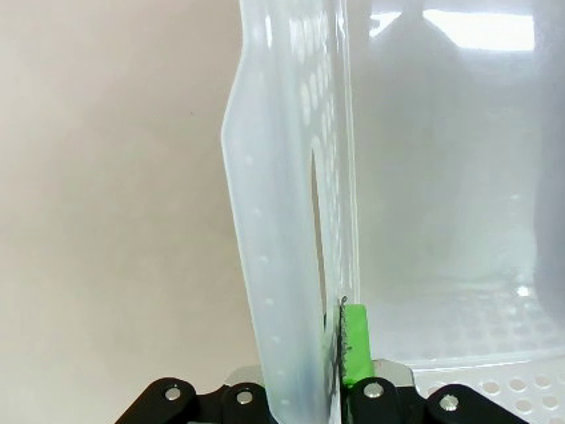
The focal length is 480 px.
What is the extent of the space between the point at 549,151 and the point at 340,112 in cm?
8.4

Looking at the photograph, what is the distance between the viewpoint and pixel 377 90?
165 millimetres

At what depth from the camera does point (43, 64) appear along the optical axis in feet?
0.577

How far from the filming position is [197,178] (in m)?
0.187

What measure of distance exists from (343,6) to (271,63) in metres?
0.088

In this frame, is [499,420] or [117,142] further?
[117,142]

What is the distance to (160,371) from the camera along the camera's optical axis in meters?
0.242

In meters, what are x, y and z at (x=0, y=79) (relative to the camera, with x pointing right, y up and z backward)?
(-0.125, 0.057, -0.182)

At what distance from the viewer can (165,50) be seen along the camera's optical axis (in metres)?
0.165

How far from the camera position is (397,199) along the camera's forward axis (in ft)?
0.589

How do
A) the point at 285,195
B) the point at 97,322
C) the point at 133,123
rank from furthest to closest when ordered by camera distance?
the point at 97,322
the point at 133,123
the point at 285,195

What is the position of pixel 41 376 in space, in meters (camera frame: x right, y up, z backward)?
(-0.154, -0.104, -0.268)

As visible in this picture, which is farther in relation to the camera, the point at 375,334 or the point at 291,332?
the point at 375,334

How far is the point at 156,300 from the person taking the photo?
22.0cm

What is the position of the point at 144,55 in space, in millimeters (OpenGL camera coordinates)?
(-52, 58, -168)

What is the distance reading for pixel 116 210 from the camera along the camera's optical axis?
0.658 feet

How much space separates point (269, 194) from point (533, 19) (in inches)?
5.09

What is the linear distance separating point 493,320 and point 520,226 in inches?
1.87

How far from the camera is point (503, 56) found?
0.511 ft

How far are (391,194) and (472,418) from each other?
10.0 cm

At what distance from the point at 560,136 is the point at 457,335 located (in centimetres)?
9.8

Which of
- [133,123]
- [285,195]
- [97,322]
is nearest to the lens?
[285,195]
